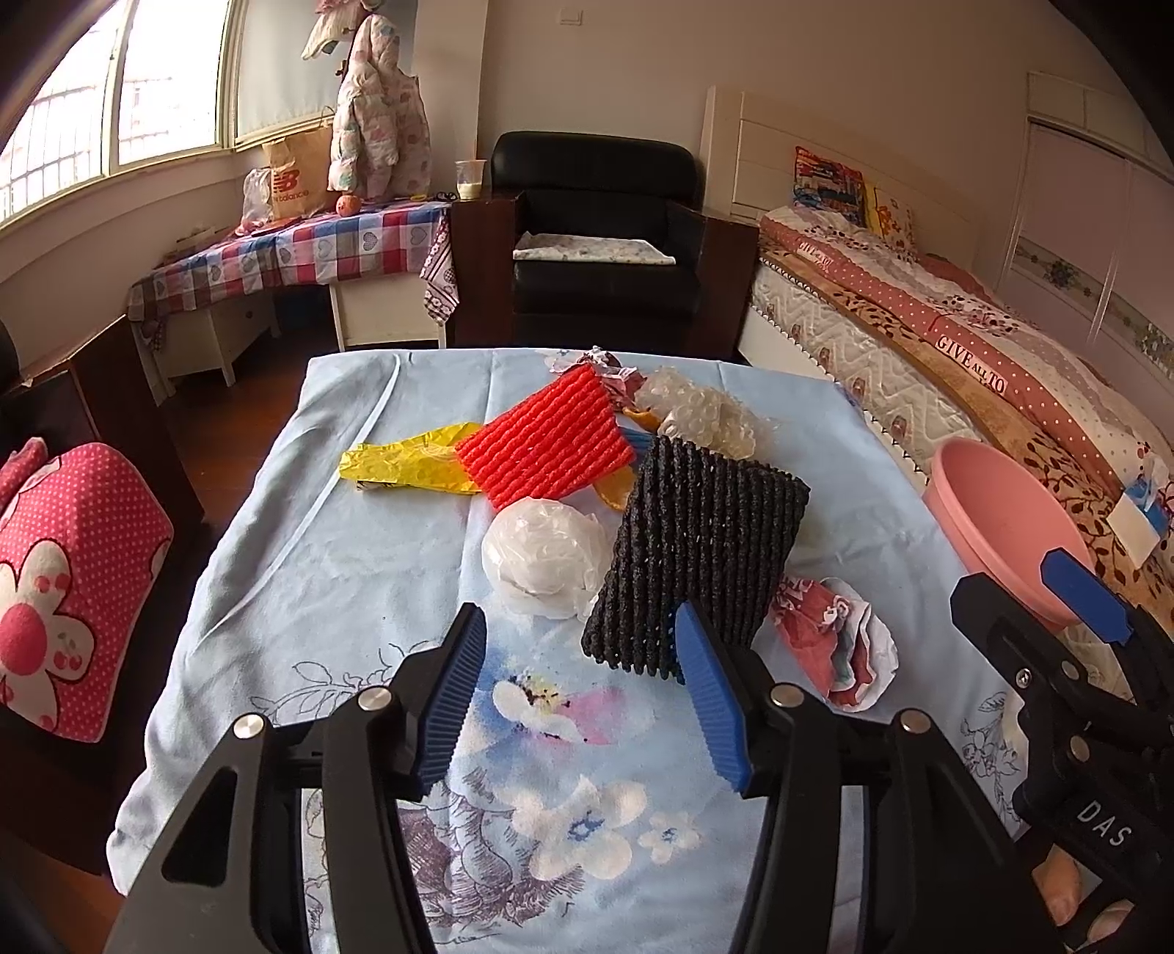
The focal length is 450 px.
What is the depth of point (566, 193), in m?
1.41
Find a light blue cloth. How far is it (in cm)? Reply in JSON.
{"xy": [580, 823], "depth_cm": 14.3}
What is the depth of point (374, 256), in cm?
109.4
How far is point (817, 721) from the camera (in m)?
0.07
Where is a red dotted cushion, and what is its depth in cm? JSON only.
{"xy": [556, 442], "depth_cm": 25.0}
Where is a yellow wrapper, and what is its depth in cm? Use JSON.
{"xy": [425, 461], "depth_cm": 26.3}
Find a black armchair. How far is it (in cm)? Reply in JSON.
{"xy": [569, 183], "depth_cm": 139.8}
